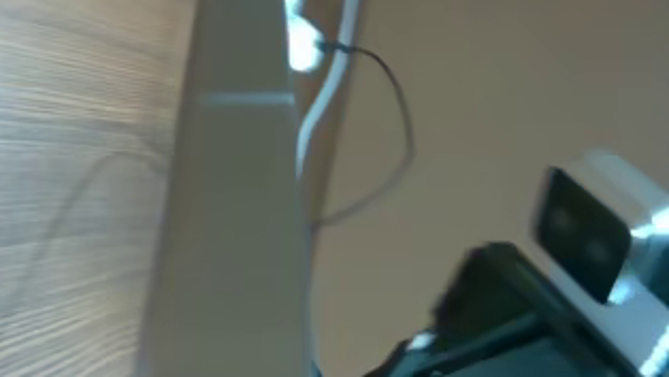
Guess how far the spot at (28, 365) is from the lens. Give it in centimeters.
Roughly 44.3 cm.
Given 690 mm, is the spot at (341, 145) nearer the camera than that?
Nope.
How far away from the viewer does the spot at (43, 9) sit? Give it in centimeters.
Roughly 37.1 cm.
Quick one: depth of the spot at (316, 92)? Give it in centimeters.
Roughly 91.3 cm.
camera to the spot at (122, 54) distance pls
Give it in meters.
Roughly 0.458 m.
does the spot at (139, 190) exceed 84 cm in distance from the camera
Nope.
